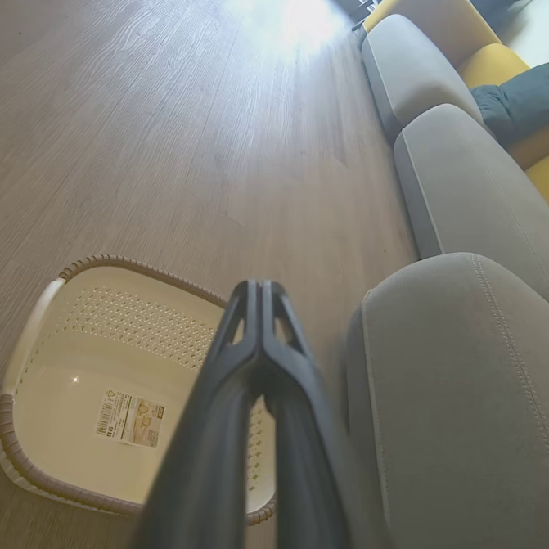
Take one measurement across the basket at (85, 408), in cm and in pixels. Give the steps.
Real size ≈ 22.9 cm
Edge pixels: (49, 498), (145, 266)
Size in the image = √((145 - 49)² + (498 - 266)²) = 251 px
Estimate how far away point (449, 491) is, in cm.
47.3
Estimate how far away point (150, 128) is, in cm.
84.4
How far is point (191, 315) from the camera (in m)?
0.508
